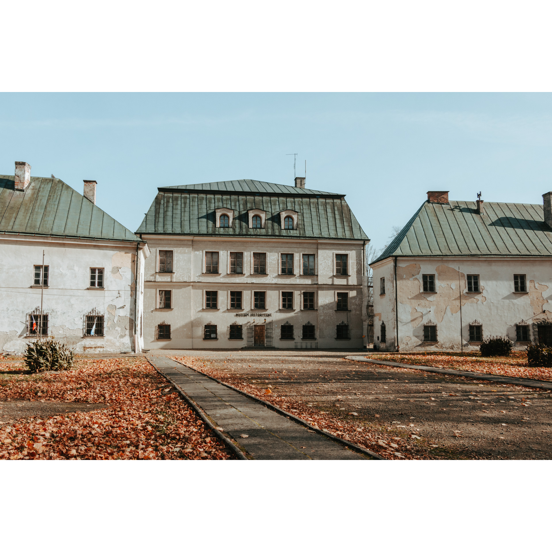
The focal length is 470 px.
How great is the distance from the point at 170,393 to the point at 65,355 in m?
7.28

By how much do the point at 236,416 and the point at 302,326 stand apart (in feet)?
86.0

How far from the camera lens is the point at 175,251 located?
109 feet

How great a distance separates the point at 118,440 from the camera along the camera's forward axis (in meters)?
6.18

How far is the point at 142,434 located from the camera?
21.2ft

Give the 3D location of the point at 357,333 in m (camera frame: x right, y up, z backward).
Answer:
(5.81, -4.09, -33.62)

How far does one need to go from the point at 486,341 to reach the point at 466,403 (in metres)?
17.0

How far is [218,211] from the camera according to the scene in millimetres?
34156

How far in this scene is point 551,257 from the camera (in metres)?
29.7

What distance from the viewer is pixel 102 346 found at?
25016mm

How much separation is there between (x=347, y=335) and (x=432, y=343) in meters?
6.69

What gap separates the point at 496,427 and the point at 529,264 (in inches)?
1027

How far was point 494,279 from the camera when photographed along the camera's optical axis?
29.5m

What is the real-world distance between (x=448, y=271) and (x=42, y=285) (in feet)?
76.6

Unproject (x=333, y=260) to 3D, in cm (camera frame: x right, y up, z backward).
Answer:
(423, 117, -3462)

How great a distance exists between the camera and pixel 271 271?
111 ft

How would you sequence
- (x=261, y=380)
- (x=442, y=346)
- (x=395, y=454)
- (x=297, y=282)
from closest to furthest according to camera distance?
1. (x=395, y=454)
2. (x=261, y=380)
3. (x=442, y=346)
4. (x=297, y=282)

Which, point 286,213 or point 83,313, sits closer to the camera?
point 83,313

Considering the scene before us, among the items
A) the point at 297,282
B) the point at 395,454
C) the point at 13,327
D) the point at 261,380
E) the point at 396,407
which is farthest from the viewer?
the point at 297,282

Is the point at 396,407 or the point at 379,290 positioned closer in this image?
the point at 396,407

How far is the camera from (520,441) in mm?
6285

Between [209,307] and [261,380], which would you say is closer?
[261,380]

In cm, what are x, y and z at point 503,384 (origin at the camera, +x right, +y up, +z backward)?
(620, -296, -1290)
